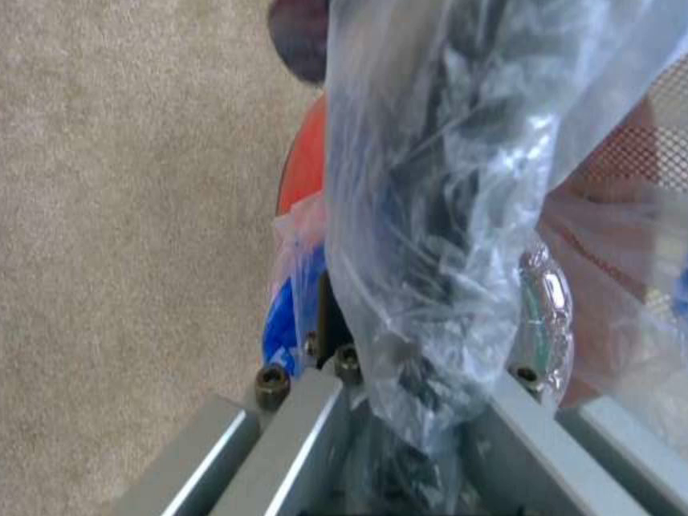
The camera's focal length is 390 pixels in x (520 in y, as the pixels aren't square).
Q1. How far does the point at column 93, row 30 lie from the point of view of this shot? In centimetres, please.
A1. 36.7

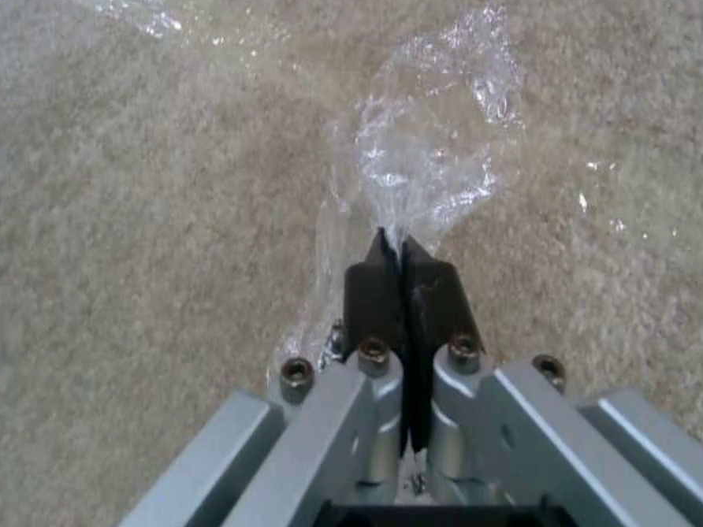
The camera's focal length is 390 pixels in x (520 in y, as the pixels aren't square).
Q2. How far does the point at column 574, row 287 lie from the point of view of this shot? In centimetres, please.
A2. 14.2

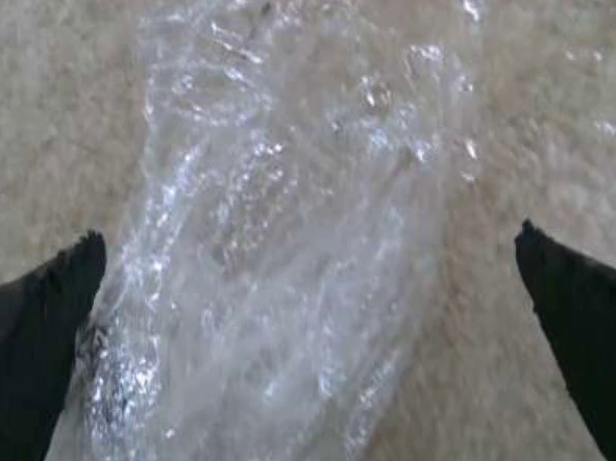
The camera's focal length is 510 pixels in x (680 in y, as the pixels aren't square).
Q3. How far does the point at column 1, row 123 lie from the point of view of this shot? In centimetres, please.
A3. 18.7

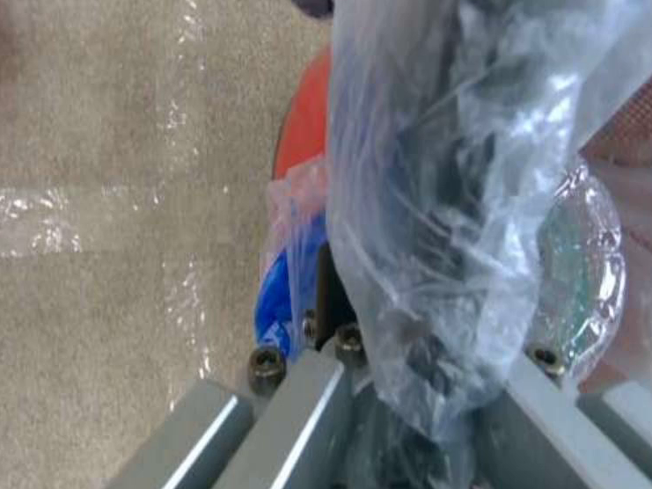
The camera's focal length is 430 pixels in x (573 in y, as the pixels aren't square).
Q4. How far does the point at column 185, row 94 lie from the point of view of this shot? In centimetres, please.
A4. 38.6

